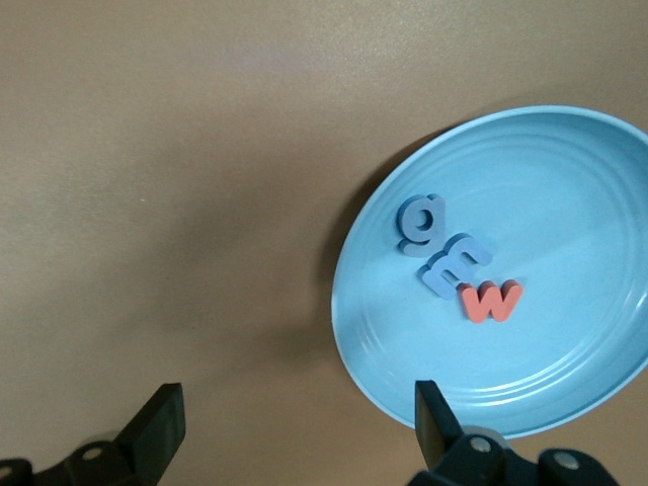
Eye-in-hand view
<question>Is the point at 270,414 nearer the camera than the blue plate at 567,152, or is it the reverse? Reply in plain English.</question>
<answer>Of the two, the point at 270,414 and the blue plate at 567,152, the one nearest the camera is the blue plate at 567,152.</answer>
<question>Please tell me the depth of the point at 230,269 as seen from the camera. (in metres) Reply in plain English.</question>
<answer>The camera is separated from the point at 230,269 by 0.22 m.</answer>
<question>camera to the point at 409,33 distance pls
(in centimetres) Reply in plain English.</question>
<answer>The point at 409,33 is at a depth of 19 cm.</answer>
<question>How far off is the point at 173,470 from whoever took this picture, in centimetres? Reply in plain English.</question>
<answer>From where the picture was taken, the point at 173,470 is about 28 cm away.</answer>
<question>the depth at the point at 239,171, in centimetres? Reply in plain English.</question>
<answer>Seen from the camera, the point at 239,171 lies at a depth of 21 cm.</answer>
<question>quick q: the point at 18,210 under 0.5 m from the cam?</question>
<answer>yes</answer>
